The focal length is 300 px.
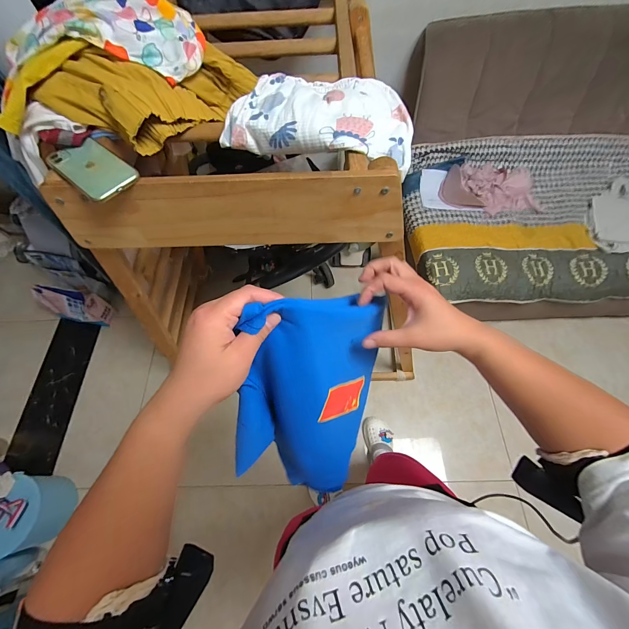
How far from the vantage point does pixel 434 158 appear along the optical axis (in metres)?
1.419

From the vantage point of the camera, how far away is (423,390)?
1.434m

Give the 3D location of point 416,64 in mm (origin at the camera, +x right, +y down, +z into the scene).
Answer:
(434, -1059, 1277)

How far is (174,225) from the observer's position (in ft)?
1.745

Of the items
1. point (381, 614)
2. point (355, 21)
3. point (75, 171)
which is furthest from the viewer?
point (355, 21)

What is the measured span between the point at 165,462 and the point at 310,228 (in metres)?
0.417

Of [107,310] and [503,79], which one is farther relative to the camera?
[107,310]

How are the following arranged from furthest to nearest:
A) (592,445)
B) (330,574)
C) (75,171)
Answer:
(75,171), (592,445), (330,574)

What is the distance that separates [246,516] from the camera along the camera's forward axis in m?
1.239

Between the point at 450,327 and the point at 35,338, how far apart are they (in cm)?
238.9

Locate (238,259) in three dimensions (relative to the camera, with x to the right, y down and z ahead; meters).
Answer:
(-0.409, -0.295, 1.621)

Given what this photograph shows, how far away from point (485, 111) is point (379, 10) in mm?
632

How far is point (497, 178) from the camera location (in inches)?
56.65

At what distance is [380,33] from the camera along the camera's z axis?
4.217 feet

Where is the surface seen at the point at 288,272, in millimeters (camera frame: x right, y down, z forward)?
(-65, -104, 757)

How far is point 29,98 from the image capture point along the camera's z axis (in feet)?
1.507

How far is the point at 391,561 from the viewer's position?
0.225m

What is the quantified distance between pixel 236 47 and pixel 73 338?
1.500 meters

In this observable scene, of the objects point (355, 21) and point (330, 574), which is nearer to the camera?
point (330, 574)

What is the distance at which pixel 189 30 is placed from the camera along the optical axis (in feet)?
1.673

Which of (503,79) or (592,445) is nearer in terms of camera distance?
(592,445)

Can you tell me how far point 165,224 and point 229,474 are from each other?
1.113 meters

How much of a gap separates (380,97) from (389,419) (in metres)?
1.310
